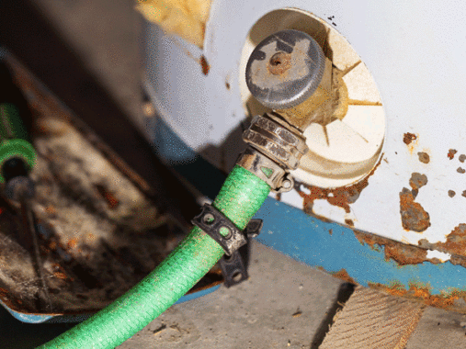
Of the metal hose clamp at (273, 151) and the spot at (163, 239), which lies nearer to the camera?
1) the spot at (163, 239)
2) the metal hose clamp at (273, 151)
2) the metal hose clamp at (273, 151)
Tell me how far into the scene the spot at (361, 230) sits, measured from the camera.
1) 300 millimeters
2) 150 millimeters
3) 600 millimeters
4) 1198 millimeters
3) 600 millimeters
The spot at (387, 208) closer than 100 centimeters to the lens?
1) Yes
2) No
1) Yes
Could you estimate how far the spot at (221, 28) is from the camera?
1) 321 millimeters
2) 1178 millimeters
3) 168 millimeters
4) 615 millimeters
4) 615 millimeters
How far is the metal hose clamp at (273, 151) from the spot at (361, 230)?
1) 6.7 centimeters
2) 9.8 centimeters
1) 6.7 centimeters
